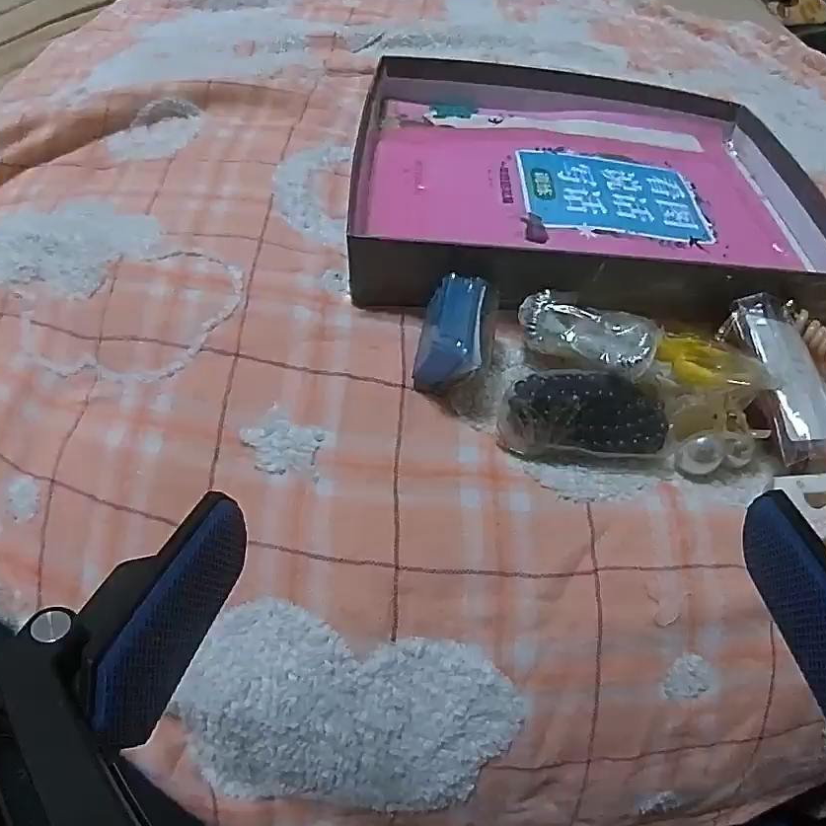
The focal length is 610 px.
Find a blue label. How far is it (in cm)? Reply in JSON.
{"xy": [582, 192], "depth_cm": 37.3}
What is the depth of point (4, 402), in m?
0.21
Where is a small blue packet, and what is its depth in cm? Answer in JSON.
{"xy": [456, 331], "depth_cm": 24.8}
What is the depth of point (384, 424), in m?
0.25
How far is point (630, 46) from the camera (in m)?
0.63
